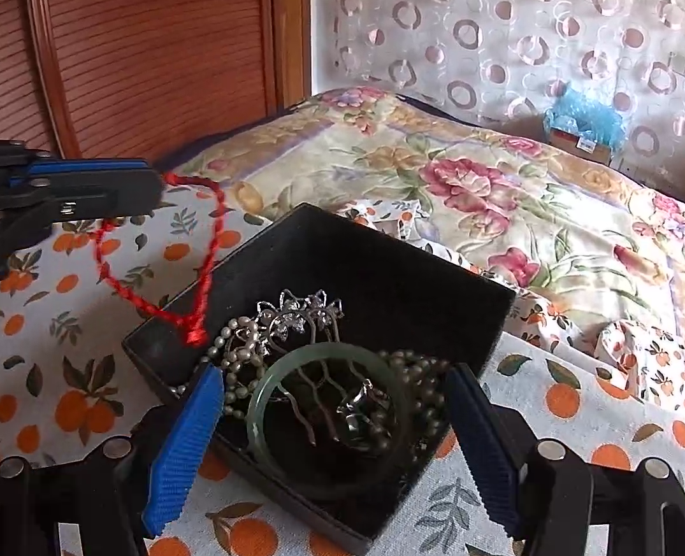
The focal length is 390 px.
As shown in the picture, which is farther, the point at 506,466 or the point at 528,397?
the point at 528,397

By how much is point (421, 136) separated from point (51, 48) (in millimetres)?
1008

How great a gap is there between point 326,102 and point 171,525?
49.13 inches

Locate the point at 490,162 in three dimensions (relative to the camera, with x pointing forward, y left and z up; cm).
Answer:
(100.2, -41.1, 31.7)

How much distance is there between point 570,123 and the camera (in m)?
1.434

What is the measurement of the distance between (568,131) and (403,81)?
89.0cm

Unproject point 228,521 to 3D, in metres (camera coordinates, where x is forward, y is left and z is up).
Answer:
(0.145, 0.050, -0.108)

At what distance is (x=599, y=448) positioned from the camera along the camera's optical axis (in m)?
0.162

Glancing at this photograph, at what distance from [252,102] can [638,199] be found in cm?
121.6

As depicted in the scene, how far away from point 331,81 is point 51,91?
5.780 feet

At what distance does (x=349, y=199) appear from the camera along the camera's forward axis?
833 mm

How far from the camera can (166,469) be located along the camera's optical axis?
0.230 ft

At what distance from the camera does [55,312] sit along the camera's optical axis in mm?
229

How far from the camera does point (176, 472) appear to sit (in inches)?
2.93

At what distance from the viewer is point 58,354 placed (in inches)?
8.01

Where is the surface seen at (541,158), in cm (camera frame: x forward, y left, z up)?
(101.7, -59.0, 35.1)

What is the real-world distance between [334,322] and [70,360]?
17.0 centimetres

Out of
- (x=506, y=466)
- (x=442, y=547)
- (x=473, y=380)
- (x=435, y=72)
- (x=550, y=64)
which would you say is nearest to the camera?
(x=506, y=466)

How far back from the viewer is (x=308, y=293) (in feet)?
0.748

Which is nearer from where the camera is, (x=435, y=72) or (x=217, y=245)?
(x=217, y=245)

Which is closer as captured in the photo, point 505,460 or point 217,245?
point 505,460

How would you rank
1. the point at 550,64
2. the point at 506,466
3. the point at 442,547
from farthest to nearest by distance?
the point at 550,64 → the point at 442,547 → the point at 506,466

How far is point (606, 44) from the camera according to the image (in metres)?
1.203
